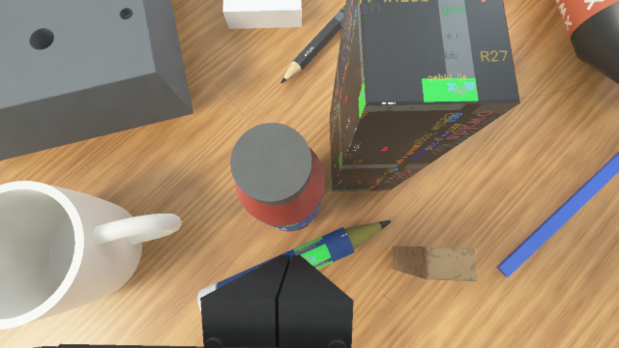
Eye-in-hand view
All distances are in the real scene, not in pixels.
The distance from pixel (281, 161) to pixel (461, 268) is 4.0 inches.
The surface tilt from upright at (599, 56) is 7°.
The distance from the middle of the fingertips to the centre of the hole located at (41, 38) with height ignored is 7.8 inches.
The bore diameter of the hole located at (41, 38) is 0.6 inches.
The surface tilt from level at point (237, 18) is 90°.
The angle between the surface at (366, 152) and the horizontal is 90°.
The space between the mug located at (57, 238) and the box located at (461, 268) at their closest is 5.3 inches.
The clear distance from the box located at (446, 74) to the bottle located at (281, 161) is 0.4 inches.
